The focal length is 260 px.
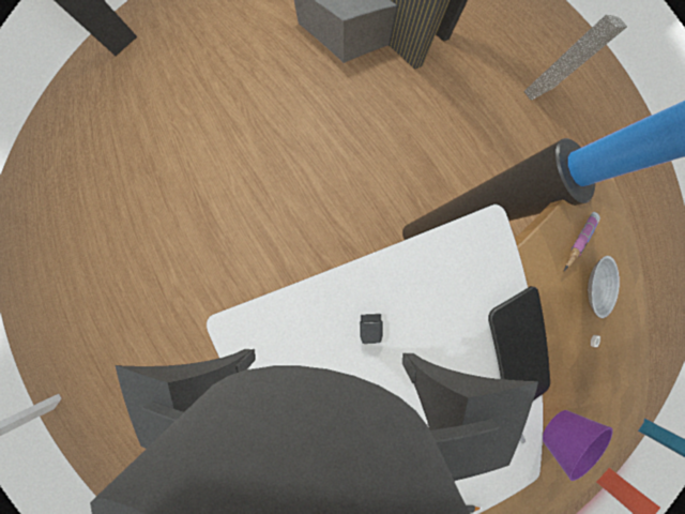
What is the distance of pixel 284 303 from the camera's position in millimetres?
236

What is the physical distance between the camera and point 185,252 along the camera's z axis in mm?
1101

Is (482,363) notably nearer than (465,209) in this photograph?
Yes

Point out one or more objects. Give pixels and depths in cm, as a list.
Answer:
- cup [565,431]: 19.4 cm
- marker [582,239]: 22.3 cm
- bowl [604,286]: 23.1 cm
- plug [370,329]: 22.4 cm
- phone [521,339]: 22.7 cm
- nut [595,341]: 22.6 cm

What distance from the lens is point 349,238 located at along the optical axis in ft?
3.613

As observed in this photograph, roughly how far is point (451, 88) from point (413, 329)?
1429 millimetres

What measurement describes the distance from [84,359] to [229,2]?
2.914 meters

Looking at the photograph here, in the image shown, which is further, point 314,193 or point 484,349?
point 314,193

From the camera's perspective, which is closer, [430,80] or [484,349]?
[484,349]

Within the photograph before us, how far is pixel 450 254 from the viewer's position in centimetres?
23.6

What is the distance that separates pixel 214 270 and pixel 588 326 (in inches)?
50.64

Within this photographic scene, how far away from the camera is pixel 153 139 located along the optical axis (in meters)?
1.109

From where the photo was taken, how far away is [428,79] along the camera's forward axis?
111.0cm

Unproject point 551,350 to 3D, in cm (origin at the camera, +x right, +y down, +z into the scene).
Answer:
(26.8, 12.0, 23.5)

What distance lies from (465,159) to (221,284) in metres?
1.324

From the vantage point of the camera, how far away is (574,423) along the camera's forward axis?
192mm

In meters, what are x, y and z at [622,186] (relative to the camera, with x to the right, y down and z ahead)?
(2.252, -0.564, 1.104)

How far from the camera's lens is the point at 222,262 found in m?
1.101
